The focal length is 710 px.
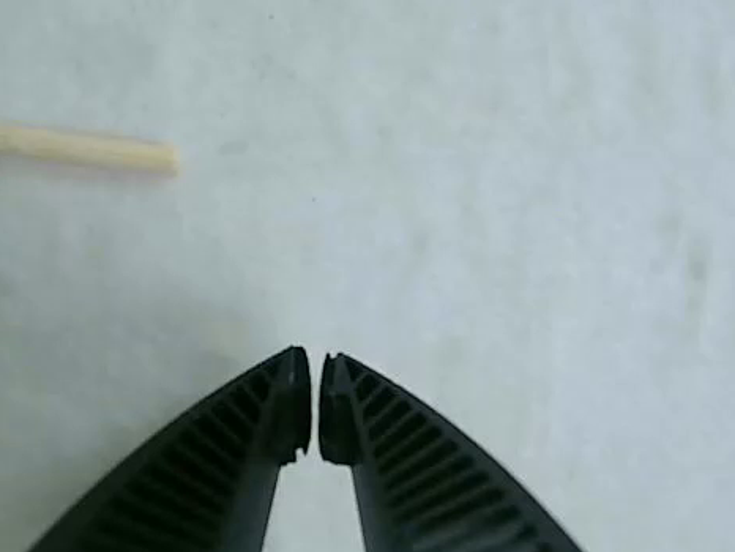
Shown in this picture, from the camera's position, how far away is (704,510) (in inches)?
8.90

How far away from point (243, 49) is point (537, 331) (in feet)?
0.341

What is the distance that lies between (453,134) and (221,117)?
0.058m

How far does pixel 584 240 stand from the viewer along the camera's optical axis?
0.197m

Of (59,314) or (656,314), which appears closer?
(59,314)

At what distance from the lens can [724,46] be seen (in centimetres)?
20.3

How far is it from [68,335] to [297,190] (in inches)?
2.35

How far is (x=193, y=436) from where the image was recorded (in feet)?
0.345

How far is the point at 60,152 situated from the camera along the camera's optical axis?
0.486 feet

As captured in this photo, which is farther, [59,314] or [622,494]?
[622,494]

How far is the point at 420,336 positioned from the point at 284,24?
3.19 inches

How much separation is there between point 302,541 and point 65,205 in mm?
96

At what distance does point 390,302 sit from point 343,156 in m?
0.037

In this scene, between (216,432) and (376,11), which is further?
(376,11)

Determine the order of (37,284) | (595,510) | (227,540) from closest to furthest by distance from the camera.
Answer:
1. (227,540)
2. (37,284)
3. (595,510)

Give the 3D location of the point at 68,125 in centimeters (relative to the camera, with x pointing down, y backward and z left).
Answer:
(-3.2, -14.9, 6.3)

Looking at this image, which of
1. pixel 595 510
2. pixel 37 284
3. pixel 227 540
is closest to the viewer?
pixel 227 540

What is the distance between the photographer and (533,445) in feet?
0.638

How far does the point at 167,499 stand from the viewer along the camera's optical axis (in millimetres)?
93

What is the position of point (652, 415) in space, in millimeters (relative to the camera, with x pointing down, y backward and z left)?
(41, -212, -83)

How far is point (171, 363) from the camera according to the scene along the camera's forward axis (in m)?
0.157

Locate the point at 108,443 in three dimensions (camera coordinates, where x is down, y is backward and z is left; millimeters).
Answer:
(36, -152, 56)

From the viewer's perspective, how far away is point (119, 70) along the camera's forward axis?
0.502ft
